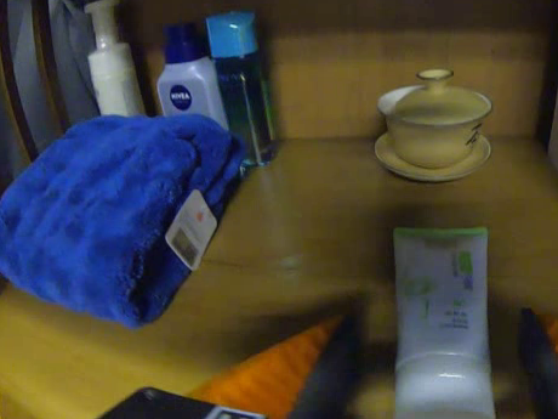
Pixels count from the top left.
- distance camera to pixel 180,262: 33.0 cm
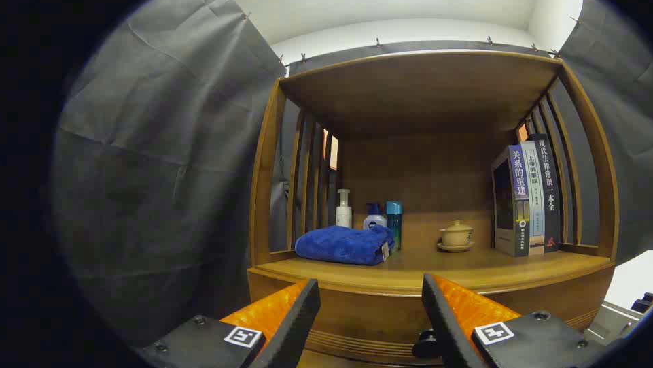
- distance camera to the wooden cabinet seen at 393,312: 21.0 cm
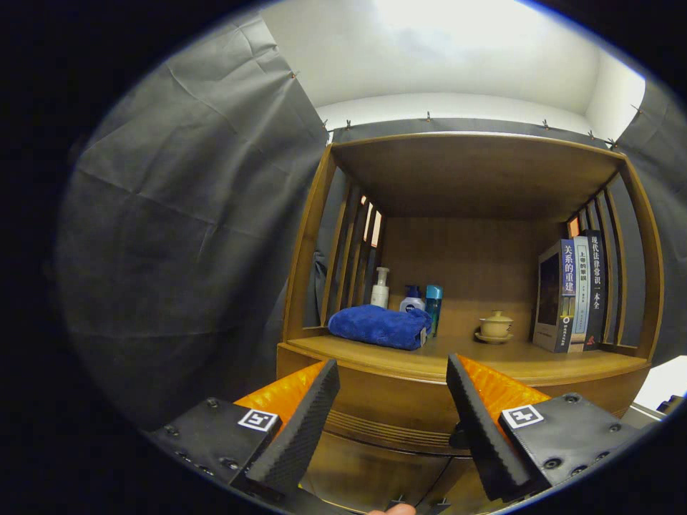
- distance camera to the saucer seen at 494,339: 38.7 cm
